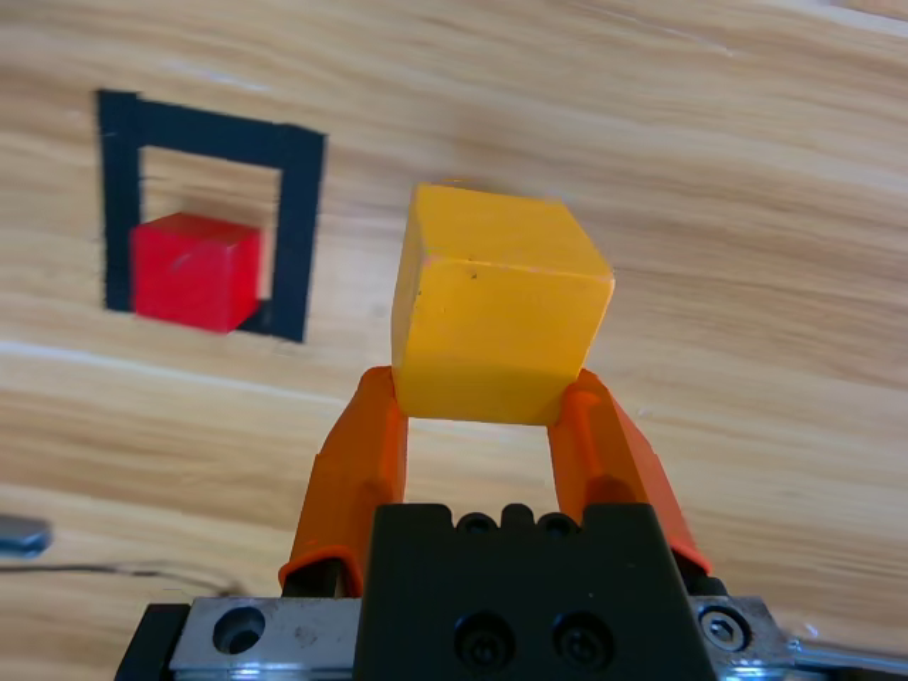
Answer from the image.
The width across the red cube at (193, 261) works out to 5.2 cm.
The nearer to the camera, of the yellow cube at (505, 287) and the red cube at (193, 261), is the yellow cube.
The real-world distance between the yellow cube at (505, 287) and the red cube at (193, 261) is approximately 17.1 cm.
